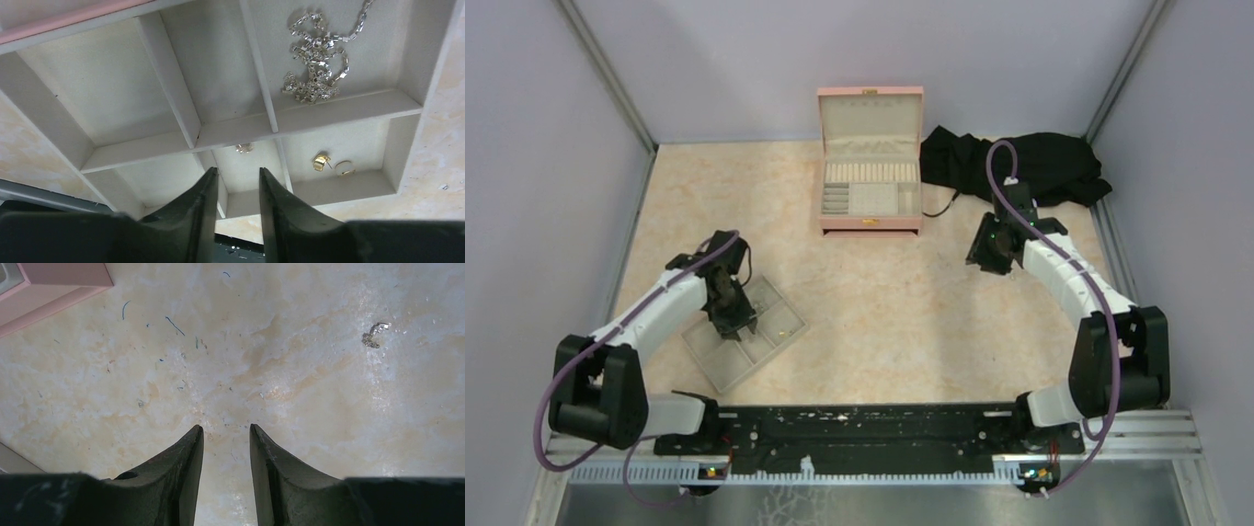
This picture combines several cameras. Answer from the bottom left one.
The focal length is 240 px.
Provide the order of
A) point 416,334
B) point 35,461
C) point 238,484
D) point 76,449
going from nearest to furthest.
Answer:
point 416,334
point 238,484
point 76,449
point 35,461

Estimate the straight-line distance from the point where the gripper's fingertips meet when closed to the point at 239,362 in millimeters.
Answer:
86

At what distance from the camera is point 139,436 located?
28.9 centimetres

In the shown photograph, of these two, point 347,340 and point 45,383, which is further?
point 45,383

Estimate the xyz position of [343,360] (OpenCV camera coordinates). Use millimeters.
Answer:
(91, -29, 193)

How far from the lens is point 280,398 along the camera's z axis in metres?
0.221

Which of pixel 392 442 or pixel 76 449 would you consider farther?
pixel 76 449

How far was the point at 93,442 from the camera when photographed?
0.317 m

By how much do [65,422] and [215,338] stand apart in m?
0.249

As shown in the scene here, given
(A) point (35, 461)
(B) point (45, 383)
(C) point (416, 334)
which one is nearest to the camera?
(C) point (416, 334)

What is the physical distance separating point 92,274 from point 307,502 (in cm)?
23.9

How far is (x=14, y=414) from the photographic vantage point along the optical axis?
34.0cm

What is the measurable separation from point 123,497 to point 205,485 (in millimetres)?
265

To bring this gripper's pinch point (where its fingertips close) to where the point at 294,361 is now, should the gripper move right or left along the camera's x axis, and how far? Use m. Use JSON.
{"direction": "right", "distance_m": 0.057}

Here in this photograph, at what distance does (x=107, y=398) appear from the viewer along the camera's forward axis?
0.279 metres

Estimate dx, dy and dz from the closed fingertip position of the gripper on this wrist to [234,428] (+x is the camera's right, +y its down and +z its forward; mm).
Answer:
(6, 13, 98)

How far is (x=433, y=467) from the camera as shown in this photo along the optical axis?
0.207m

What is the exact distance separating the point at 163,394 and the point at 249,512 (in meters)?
0.177

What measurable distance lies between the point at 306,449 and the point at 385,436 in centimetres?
7.0

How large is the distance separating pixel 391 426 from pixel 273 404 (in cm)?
10.3

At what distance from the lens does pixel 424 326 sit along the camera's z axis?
169mm

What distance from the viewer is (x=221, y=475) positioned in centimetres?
27.8

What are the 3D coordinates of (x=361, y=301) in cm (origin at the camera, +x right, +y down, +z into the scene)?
(9.6, -7.0, 17.3)

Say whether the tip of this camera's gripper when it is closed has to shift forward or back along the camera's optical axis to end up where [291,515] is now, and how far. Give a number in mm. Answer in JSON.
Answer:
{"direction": "back", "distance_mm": 94}

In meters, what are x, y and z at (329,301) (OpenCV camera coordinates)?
(0.074, -0.072, 0.179)

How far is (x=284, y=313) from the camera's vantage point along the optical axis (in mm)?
191
